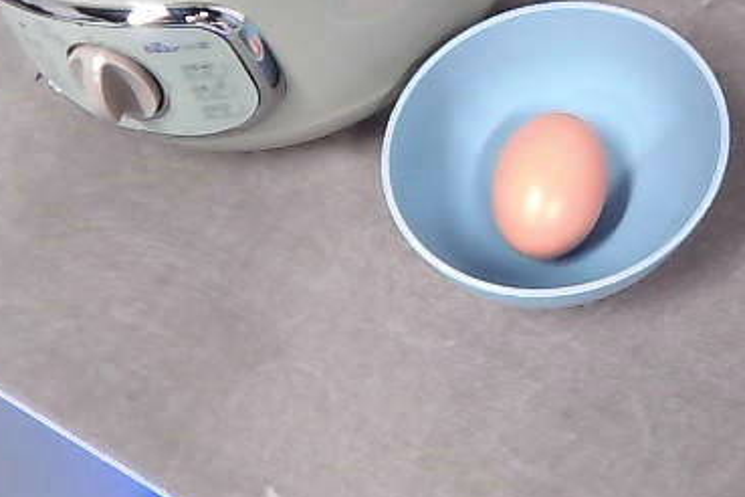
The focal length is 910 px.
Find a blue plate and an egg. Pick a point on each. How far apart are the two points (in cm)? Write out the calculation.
Blue plate: pixel (608, 65), depth ~ 35.6 cm
Egg: pixel (550, 176), depth ~ 34.6 cm
Gap in the image plane ~ 5.2 cm
Depth gap = 35.6 - 34.6 = 1.0 cm
Straight-line distance = sqrt(gap in the image plane**2 + depth gap**2) = sqrt(5.2**2 + 1.0**2) = 5.3 cm
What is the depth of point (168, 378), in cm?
40.9
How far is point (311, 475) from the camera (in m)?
0.375
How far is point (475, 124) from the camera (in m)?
0.378
